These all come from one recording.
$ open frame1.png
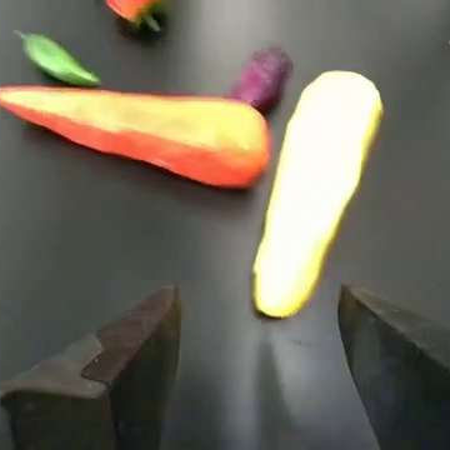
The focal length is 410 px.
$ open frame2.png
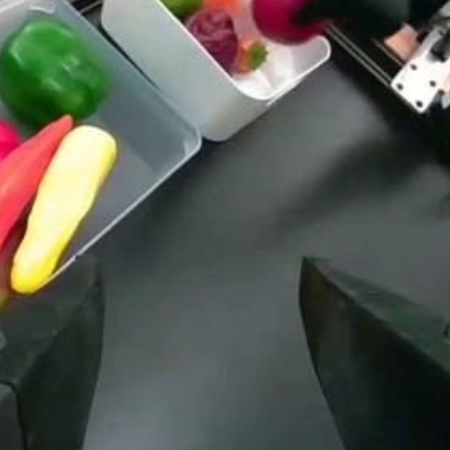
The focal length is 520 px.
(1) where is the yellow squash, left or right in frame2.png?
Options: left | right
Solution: left
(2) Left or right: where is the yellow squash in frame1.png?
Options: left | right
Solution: right
